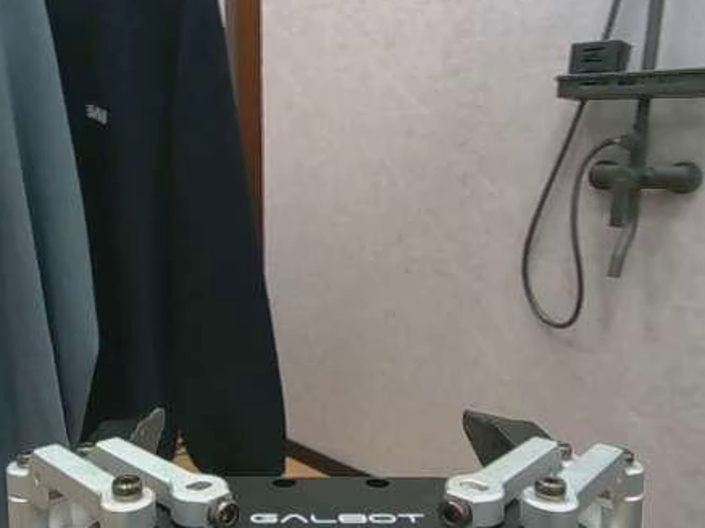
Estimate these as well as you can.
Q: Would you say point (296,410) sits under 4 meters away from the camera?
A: Yes
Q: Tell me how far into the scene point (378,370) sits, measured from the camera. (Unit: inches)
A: 68.9 inches
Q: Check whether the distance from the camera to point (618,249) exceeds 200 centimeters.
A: No
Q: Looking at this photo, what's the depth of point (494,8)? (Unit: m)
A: 1.420 meters
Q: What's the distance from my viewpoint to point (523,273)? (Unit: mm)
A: 1456 millimeters
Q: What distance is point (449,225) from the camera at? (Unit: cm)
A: 155.9 centimeters
